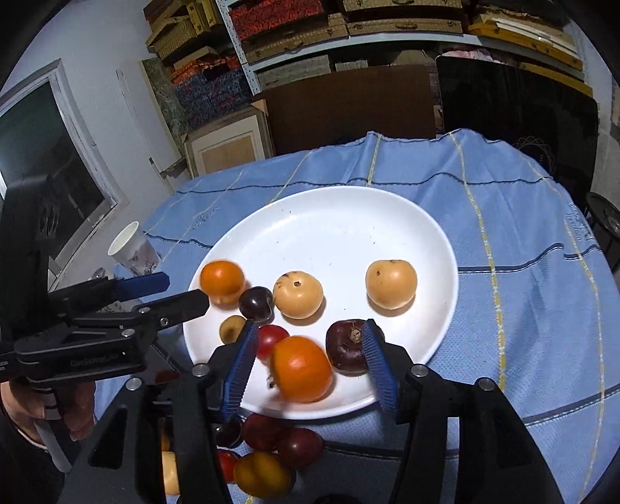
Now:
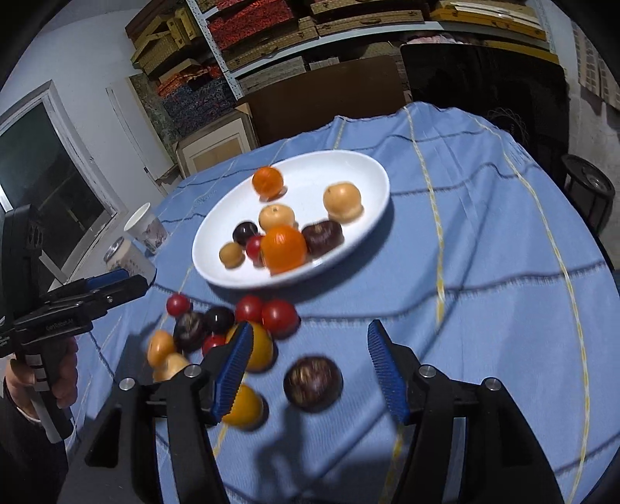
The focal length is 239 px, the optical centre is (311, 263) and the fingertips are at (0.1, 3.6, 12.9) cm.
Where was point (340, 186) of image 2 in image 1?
[393, 267]
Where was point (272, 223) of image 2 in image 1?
[293, 305]
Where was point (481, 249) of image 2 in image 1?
[542, 373]
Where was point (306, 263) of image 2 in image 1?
[333, 392]
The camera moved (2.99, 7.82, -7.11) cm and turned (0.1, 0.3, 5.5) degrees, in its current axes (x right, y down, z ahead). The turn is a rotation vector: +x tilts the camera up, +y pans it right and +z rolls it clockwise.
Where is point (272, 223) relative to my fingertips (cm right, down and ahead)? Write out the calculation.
Same point in image 1: (293, 305)
Lens distortion: small
Corrected for the turn = (293, 305) rotated by (-0.1, -0.3, -5.5) degrees = (296, 307)
Parallax in y = 307 − 223 = 84 px
Pixels from centre = 307 − 263 = 44 px
Depth = (focal length × move down − pixels from centre × move ahead) / parallax = (239 × 7.82 − 44 × (-7.11)) / 84 = (1868.98 − (-312.84)) / 84 = 2181.82 / 84 = 26.0 cm
Right of the camera = (x − centre x) × depth / focal length = (272 − 311) × 26.0 / 239 = -4.2 cm
Down from the camera = (y − centre y) × depth / focal length = (223 − 263) × 26.0 / 239 = -4.4 cm
Offset = (right, down, depth) − fingertips = (-4.2, -4.4, 26.0) − (0.1, 3.6, 12.9) = (-4.3, -8.0, 13.1) cm
Is that point where the fingertips would close? no
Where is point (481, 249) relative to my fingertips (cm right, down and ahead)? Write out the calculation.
Same point in image 1: (542, 373)
Lens distortion: too large to triangulate
Depth ≈ 17.1 cm
Right of the camera ≈ 14.9 cm
Down from the camera ≈ -1.3 cm
Offset = (right, down, depth) − fingertips = (14.9, -1.3, 17.1) − (0.1, 3.6, 12.9) = (14.8, -4.9, 4.2) cm
Is that point where the fingertips would close? no
